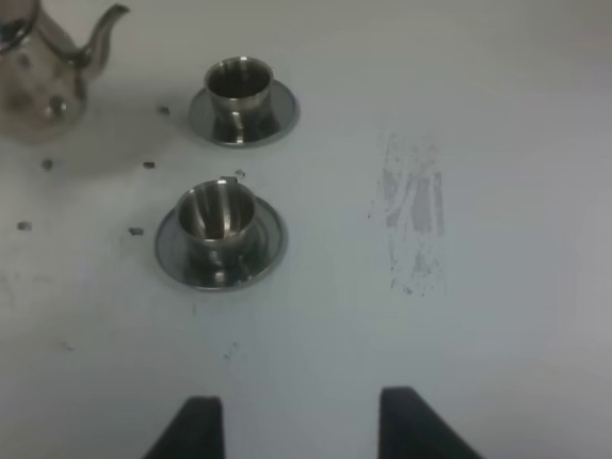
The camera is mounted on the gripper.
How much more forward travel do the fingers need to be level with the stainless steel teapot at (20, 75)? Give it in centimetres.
approx. 28.1 centimeters
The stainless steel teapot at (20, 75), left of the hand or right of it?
left
